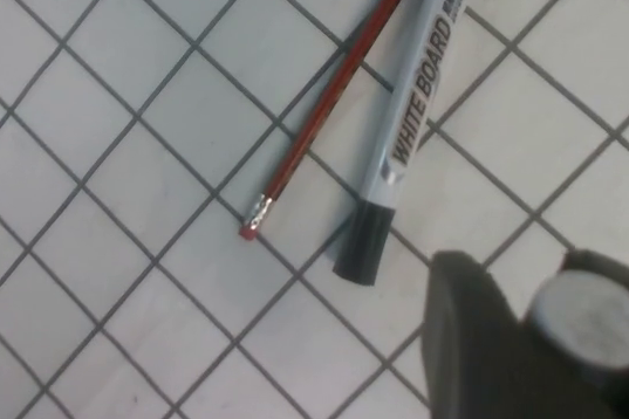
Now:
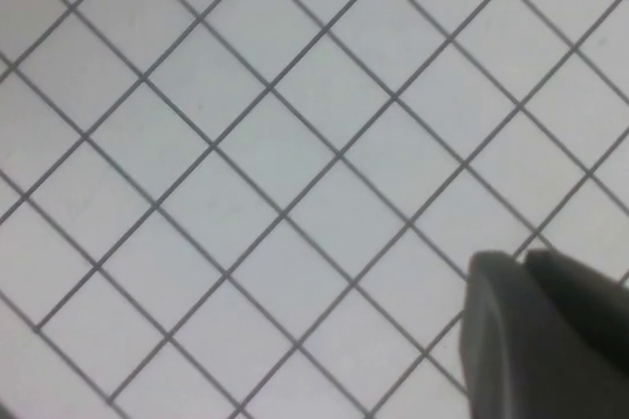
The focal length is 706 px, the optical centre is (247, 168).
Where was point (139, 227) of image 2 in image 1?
out of view
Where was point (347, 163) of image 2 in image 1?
out of view
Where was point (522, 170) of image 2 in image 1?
out of view
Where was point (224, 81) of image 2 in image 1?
out of view
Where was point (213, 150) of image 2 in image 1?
out of view
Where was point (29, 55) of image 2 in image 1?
out of view
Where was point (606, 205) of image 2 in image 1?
out of view
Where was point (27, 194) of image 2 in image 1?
out of view
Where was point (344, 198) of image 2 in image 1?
out of view
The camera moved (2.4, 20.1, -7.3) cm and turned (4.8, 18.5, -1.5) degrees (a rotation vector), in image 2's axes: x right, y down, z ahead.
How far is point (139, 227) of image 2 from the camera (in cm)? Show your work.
Same point in image 1: out of view, so can't triangulate
Estimated depth ≈ 34.3 cm
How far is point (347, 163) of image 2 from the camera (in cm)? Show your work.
Same point in image 1: out of view, so can't triangulate
Estimated depth ≈ 35.1 cm
